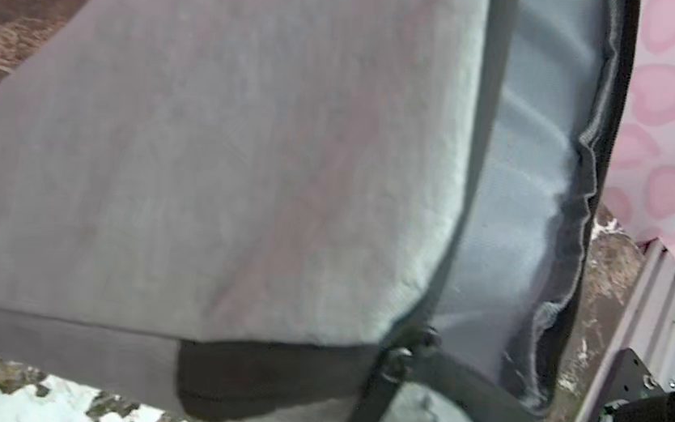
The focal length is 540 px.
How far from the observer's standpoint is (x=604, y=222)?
65.6 cm

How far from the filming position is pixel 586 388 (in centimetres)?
50.4

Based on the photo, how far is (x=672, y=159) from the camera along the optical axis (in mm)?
671

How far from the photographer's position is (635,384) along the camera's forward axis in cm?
53.4

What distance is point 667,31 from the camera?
625 mm

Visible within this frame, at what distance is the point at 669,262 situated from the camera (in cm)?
69.7

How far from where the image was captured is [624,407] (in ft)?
1.544

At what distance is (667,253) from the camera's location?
0.706 m

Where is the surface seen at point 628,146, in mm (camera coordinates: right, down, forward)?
(370, -77, 697)

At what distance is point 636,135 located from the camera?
2.255ft

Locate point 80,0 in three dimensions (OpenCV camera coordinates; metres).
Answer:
(-0.187, -0.143, 0.395)
